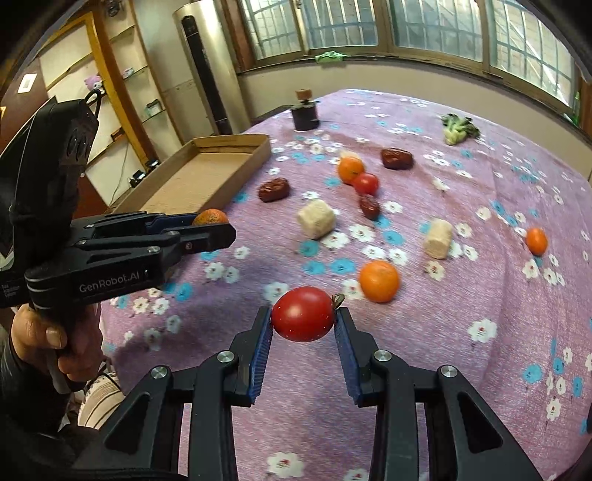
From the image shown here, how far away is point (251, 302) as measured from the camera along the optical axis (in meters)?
0.20

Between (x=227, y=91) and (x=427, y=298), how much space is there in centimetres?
208.3

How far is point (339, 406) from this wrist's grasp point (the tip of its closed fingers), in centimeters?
7.5

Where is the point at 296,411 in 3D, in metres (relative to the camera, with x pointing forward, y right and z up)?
(0.135, -0.004, -0.112)

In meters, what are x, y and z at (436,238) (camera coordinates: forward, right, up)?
(0.181, 0.122, 0.015)

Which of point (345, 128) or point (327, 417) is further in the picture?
point (345, 128)

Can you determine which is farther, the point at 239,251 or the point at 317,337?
the point at 239,251

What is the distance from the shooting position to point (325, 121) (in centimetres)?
45.3

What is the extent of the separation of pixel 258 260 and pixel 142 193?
307 millimetres

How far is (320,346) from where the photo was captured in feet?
0.55

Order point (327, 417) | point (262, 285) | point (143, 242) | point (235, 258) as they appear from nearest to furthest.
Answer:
point (143, 242) → point (327, 417) → point (262, 285) → point (235, 258)

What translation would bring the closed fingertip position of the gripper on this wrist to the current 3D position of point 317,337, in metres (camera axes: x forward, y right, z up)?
(-0.020, 0.007, -0.005)

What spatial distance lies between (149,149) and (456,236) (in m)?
2.21

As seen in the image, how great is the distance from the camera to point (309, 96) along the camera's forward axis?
394mm

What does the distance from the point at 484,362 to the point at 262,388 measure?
175 millimetres

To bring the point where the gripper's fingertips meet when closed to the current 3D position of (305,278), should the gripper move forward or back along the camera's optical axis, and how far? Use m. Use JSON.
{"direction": "forward", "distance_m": 0.077}

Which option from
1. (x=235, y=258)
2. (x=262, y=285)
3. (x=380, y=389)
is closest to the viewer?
(x=380, y=389)

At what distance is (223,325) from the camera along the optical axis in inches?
7.33

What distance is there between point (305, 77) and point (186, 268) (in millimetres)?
1704

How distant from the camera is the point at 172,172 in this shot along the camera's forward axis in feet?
1.29

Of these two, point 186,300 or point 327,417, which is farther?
point 186,300

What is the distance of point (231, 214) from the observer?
0.29m

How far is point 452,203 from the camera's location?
227mm

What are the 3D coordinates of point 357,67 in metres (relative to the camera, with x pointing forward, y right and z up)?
(1.029, 0.344, 1.165)

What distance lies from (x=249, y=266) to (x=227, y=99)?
1.97 metres

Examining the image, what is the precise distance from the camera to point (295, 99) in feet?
4.97

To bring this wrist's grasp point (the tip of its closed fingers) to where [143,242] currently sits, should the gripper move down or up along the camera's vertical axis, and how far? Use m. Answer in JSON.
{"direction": "up", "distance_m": 0.043}
